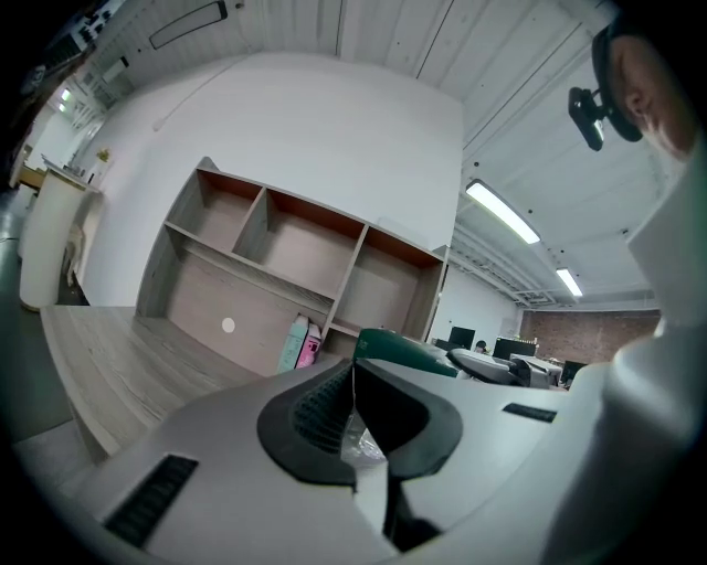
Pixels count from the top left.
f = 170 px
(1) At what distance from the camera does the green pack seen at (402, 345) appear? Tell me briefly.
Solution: About 20.6 cm from the camera.
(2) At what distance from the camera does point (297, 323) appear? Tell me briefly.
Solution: About 34.7 cm from the camera.
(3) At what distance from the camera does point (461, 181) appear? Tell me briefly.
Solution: About 167.6 cm from the camera.
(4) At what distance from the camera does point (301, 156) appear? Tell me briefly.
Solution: About 55.8 cm from the camera.
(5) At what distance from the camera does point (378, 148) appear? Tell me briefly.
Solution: About 61.1 cm from the camera.
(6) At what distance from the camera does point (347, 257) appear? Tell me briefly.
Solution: About 54.1 cm from the camera.
